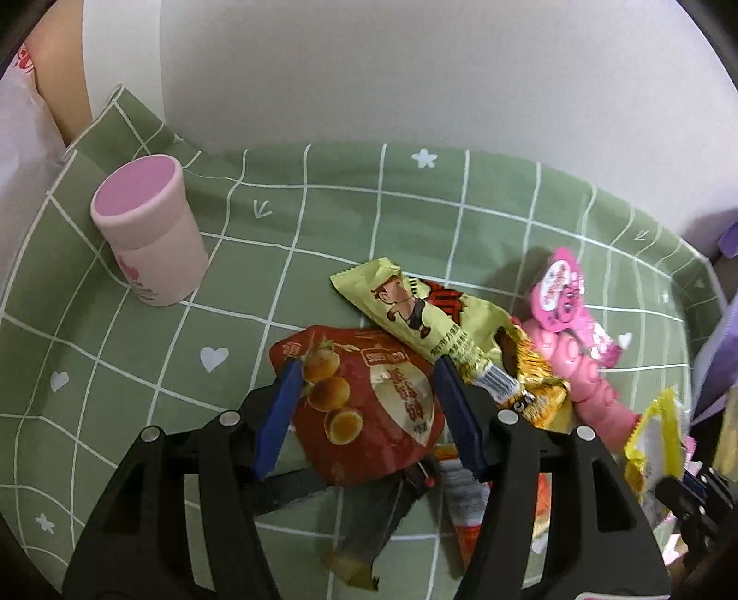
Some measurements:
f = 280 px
please estimate depth for the spot at (541,318)
Roughly is fine. Spell it out.

Thirteen centimetres.

Would you say the spot at (305,237) sits under 20 centimetres away from the camera? Write 1 for yes and 0 for no.

1

Do you think the spot at (428,524) or the spot at (351,243) is closer to the camera?

The spot at (428,524).

How far is the spot at (526,370) from me, looking through this camera? Roughly is fine. Spell it out.

Eleven centimetres.

